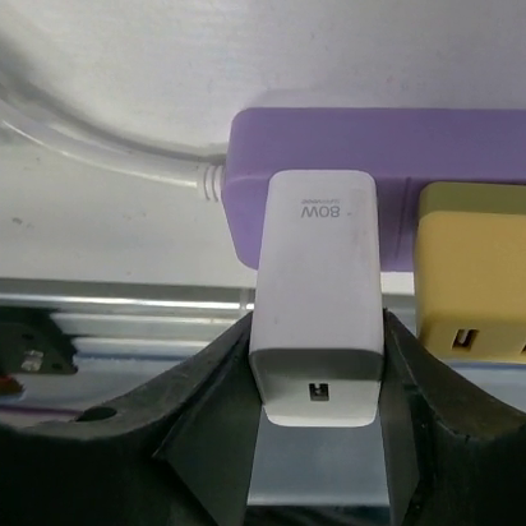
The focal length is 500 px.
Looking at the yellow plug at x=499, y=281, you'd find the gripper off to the left in this shot.
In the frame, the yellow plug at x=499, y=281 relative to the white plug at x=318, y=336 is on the right.
